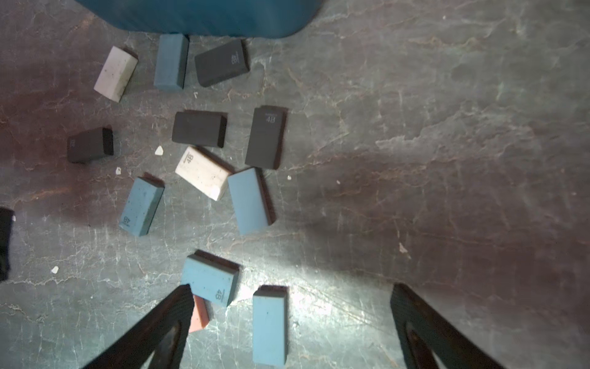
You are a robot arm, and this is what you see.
**After rotating the image 180 degrees, would the blue-grey eraser at (x=142, y=200) be shown higher than the salmon eraser at (x=199, y=319)?**
no

**Would a small rightward shift of the gripper, as seen by the wrist camera, take it away from or toward the blue-grey eraser at (x=142, y=200)?**
away from

**Trimming the image upward from its lower edge, which of the salmon eraser at (x=199, y=319) or the blue-grey eraser at (x=142, y=200) is the last to be trimmed off?**
the blue-grey eraser

